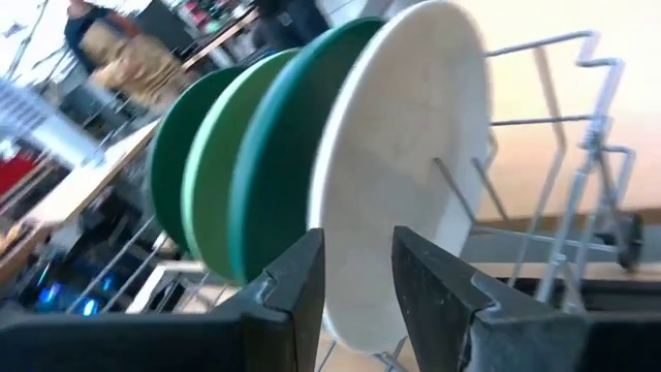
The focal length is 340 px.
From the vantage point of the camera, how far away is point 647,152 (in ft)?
0.976

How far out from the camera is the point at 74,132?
5.396 feet

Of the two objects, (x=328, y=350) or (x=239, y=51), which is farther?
(x=239, y=51)

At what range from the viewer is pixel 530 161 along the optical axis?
36.9 centimetres

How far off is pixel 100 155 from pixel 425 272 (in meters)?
2.062

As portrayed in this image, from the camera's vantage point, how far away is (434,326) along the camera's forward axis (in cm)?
7.7

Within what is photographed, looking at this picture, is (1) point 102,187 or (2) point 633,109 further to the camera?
(1) point 102,187

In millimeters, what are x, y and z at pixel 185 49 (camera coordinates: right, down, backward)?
(-1486, -1396, -3423)

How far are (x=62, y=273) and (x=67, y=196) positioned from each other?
590 mm

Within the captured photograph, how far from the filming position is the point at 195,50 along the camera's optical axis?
3.220 meters

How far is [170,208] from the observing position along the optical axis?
34.0 centimetres

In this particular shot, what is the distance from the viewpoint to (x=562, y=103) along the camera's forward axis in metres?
0.403

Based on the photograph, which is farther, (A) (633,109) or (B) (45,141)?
(B) (45,141)

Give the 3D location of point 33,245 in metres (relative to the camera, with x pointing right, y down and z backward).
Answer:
(-1.393, 0.284, -1.559)

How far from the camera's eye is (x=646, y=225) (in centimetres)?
25.7

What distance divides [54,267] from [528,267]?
2.628 m

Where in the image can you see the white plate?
[414,155]

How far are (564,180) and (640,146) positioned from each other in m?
0.066
